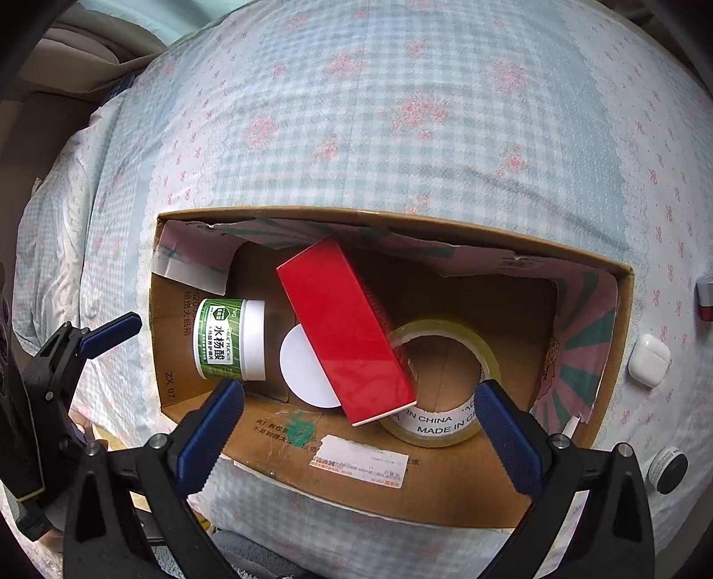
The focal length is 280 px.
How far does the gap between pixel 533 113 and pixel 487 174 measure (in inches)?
3.51

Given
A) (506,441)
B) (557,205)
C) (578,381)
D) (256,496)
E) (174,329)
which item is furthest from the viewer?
(256,496)

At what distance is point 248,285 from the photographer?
253 mm

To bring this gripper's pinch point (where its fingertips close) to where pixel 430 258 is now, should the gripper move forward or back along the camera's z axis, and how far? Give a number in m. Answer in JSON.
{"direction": "forward", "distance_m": 0.029}

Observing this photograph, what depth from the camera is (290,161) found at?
235 mm

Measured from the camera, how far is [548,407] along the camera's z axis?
0.149 m

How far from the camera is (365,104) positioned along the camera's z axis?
207 millimetres

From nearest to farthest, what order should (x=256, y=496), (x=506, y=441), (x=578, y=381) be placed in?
(x=506, y=441), (x=578, y=381), (x=256, y=496)

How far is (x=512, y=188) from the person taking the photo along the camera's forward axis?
17.7 centimetres

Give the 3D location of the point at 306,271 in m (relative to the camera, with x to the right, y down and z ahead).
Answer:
(-0.028, -0.019, 0.151)

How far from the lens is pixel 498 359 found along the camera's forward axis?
0.191 metres

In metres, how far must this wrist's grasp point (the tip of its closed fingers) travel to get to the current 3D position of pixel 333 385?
0.027

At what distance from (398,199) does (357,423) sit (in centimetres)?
16.9

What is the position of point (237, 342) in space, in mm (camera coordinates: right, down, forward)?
(-87, 27, 187)

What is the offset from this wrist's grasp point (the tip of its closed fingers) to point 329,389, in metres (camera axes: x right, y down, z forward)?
(-0.021, 0.026, 0.068)

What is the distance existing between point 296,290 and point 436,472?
6.16 inches

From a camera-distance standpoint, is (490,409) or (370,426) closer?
(490,409)

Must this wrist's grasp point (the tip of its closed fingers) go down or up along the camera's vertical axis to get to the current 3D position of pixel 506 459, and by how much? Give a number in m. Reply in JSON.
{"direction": "down", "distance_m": 0.020}

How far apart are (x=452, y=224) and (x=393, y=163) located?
0.427ft

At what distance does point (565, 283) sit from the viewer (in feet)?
0.488

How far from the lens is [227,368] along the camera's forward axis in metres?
0.190

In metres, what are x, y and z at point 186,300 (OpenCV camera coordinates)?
(-0.151, -0.004, 0.210)

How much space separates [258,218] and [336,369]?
9.8cm

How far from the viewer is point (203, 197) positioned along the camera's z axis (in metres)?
0.275

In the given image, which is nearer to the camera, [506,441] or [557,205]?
[506,441]

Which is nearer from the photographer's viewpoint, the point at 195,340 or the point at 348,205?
the point at 195,340

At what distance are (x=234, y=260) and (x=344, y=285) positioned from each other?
0.164 metres
